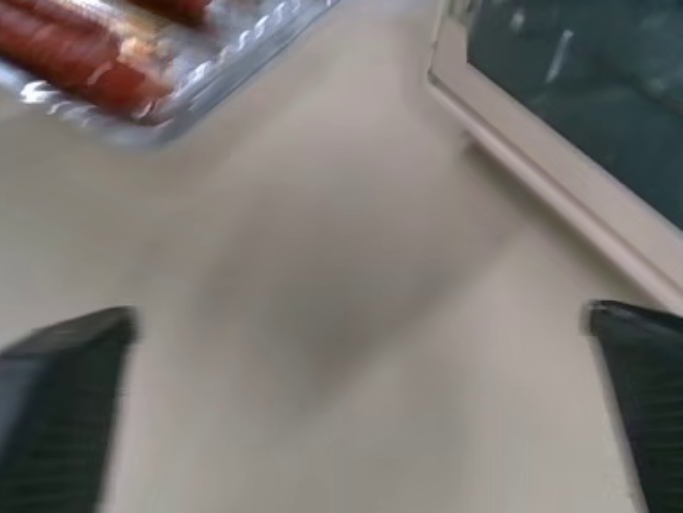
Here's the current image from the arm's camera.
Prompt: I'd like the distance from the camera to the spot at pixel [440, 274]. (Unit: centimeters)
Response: About 29.7 cm

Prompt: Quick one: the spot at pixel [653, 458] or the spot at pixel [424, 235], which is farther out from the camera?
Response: The spot at pixel [424, 235]

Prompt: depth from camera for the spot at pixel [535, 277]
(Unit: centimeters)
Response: About 30.2 cm

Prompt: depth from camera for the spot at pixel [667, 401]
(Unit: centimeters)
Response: About 8.0 cm

